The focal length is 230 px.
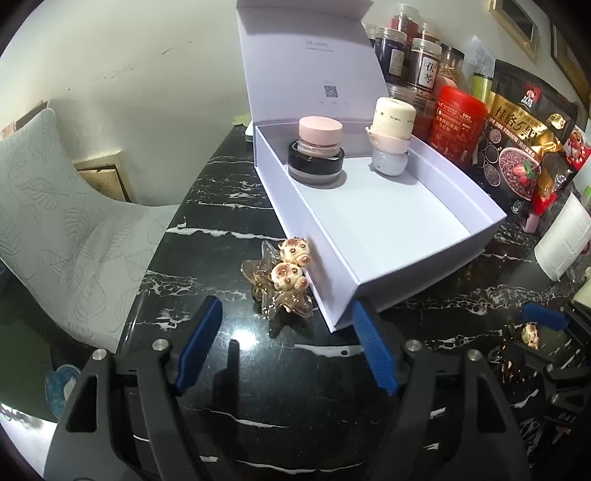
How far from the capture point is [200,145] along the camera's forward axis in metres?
0.547

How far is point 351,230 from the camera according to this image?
20.8 cm

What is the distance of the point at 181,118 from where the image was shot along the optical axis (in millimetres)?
488

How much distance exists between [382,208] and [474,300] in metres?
0.141

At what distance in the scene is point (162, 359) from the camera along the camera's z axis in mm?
64

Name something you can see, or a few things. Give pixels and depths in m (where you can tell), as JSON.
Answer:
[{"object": "pink-lidded jar", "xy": [320, 130], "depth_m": 0.217}, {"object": "leaf-patterned chair", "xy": [55, 222]}, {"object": "cream jar", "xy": [392, 111], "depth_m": 0.218}, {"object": "open lavender box", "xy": [425, 274], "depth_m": 0.140}]

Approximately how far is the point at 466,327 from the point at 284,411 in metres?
0.162

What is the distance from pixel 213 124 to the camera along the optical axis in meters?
0.504

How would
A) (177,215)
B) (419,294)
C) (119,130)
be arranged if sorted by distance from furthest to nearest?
1. (119,130)
2. (177,215)
3. (419,294)

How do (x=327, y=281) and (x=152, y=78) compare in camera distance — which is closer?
(x=327, y=281)

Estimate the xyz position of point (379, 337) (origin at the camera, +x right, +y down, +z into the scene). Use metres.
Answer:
(0.037, 0.040, 0.081)

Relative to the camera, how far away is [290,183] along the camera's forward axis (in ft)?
0.524

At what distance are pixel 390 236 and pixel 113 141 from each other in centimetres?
79.1

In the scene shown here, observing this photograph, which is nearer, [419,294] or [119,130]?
[419,294]

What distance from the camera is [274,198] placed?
0.737 feet

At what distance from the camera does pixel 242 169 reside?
0.280 metres

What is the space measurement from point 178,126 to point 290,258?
56.5cm

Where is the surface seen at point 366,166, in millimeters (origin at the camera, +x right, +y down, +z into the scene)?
(109, -98, 293)
